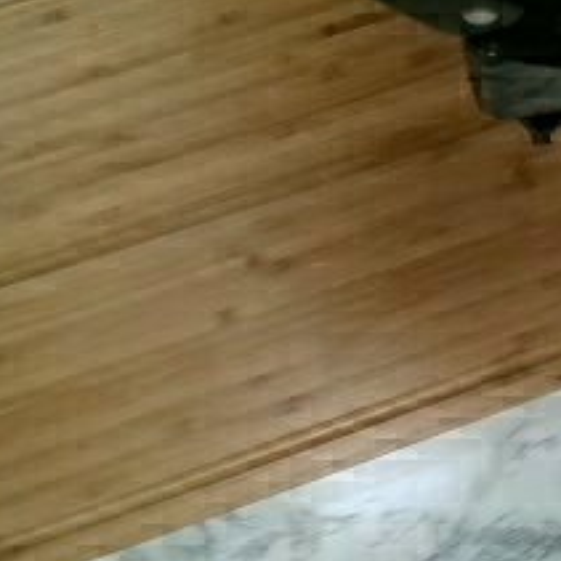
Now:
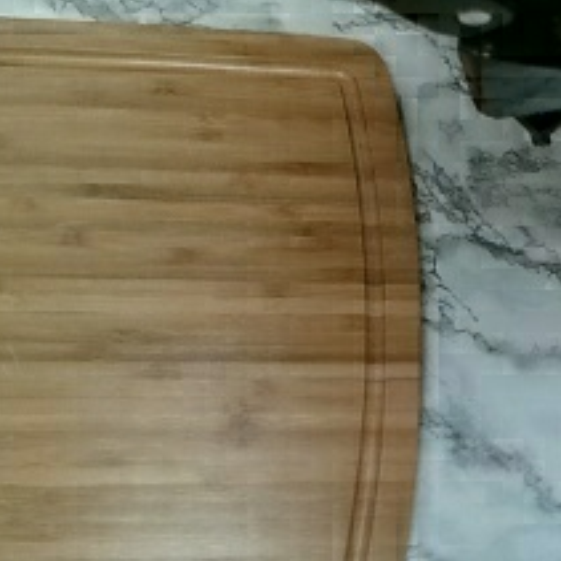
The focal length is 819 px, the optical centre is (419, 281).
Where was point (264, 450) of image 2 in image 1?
[549, 187]
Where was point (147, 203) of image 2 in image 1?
[375, 26]
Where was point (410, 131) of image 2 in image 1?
out of view
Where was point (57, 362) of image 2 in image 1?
[361, 172]
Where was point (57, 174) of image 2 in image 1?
[296, 27]
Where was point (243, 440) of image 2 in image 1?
[529, 184]
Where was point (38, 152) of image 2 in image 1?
[274, 15]
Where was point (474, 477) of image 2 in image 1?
out of view
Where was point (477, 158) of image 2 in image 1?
out of view
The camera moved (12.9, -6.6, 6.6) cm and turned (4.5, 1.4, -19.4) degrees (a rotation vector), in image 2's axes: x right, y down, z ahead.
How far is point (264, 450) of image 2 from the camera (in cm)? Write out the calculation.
Same point in image 1: (549, 187)
Lens distortion: small
With the camera's turn undone = (549, 187) rotated by (-4.5, -1.4, 19.4) degrees = (541, 295)
Parallax in x = 541 - 264 = 277 px
Pixels from centre = 541 - 419 = 122 px
Depth = (focal length * move right - pixels from centre * move ahead) / parallax = (819 * 12.9 - 122 * 6.6) / 277 = (10565.1 - 805.2) / 277 = 9759.9 / 277 = 35.2 cm
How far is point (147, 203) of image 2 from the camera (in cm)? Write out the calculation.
Same point in image 1: (375, 26)
Lens distortion: small
With the camera's turn undone = (375, 26) rotated by (-4.5, -1.4, 19.4) degrees = (431, 90)
Parallax in x = 431 - 147 = 284 px
Pixels from centre = 431 - 419 = 12 px
Depth = (focal length * move right - pixels from centre * move ahead) / parallax = (819 * 12.9 - 12 * 6.6) / 284 = (10565.1 - 79.2) / 284 = 10485.9 / 284 = 36.9 cm
